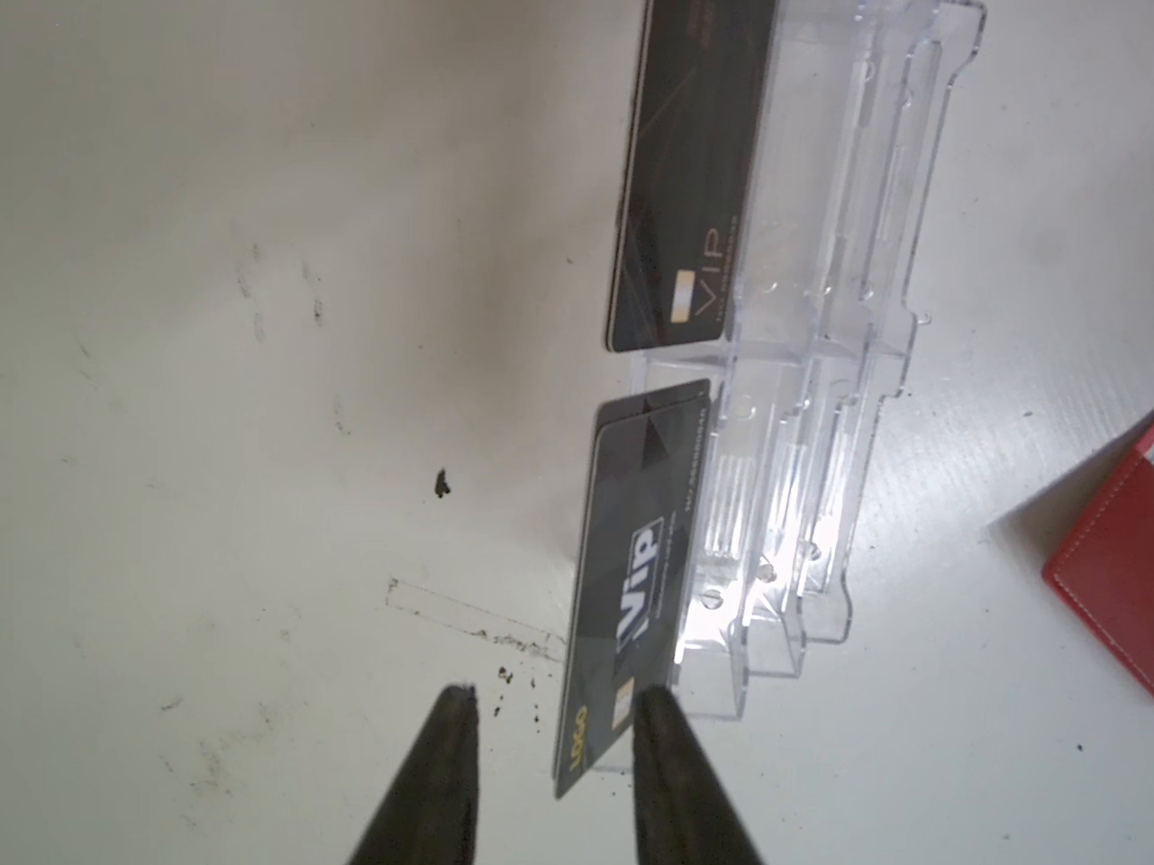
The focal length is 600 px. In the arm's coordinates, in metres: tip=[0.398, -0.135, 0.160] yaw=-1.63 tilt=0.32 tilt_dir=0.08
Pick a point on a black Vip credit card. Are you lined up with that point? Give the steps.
Black Vip credit card: pixel (630, 585)
Spot straight below the gripper: (567, 606)
Error right in the picture ≈ 0.015 m
Error up in the picture ≈ -0.001 m
Picture right, in the arm's axes = (cos(yaw), sin(yaw)) = (cos(-1.63), sin(-1.63)) = (-0.059, -0.998)
Picture up, in the arm's axes = (-sin(yaw), cos(yaw)) = (0.998, -0.059)
Move = error right × picture right + error up × picture up = 0.015 × (-0.059, -0.998) + (-0.001) × (0.998, -0.059) = (-0.002, -0.015) m
New position = tip + move = (0.398, -0.135) + (-0.002, -0.015) = (0.396, -0.150) m
Length of the move = √((-0.002)² + (-0.015)²) = 0.015 m
Lined up (within 0.02 m)? 0.015 < 0.02, so yes
